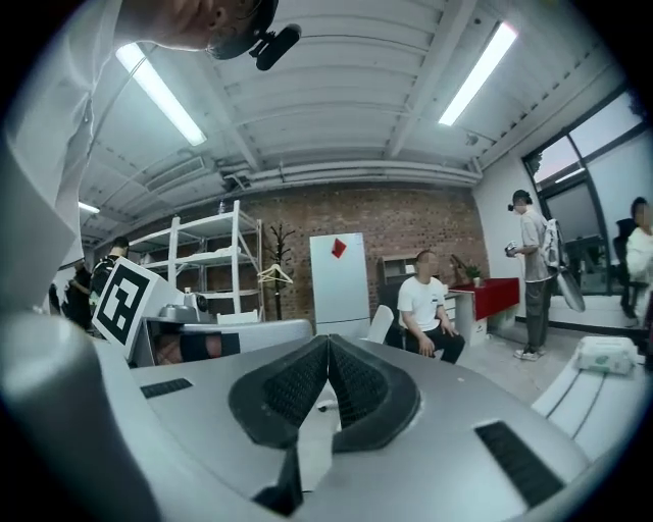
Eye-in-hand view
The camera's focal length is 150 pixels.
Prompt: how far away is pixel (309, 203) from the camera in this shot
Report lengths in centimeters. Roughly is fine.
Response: I'd estimate 218 centimeters.

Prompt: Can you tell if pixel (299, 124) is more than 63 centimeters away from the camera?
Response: yes

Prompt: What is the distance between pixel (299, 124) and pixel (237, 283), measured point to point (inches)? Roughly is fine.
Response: approx 77 inches

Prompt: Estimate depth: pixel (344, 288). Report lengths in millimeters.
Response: 1442 millimeters, roughly.

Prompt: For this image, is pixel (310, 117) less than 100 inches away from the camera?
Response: yes

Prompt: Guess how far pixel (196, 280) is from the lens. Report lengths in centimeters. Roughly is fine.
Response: Estimated at 195 centimeters.

